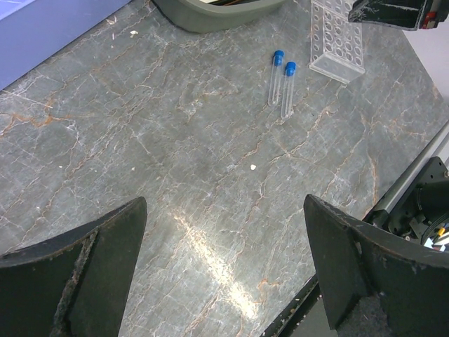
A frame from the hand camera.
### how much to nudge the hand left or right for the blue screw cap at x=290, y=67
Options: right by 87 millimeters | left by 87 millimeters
right by 87 millimeters

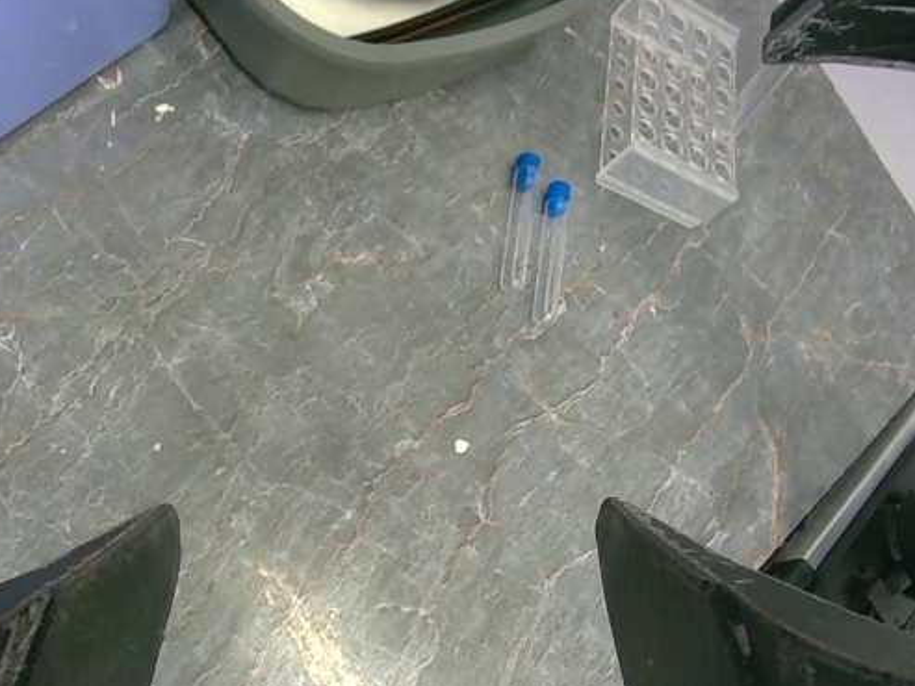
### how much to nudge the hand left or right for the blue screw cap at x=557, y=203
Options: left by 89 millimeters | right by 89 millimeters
right by 89 millimeters

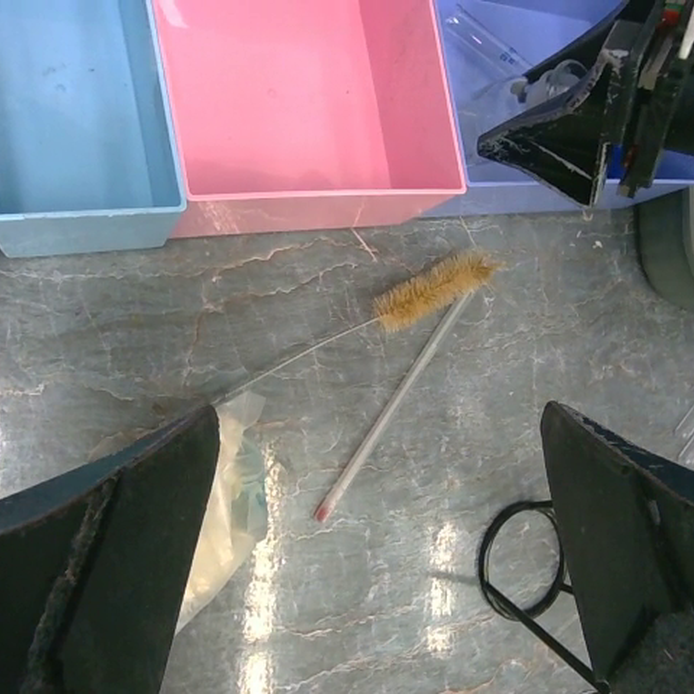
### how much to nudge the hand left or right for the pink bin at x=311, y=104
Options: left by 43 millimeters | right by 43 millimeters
left by 43 millimeters

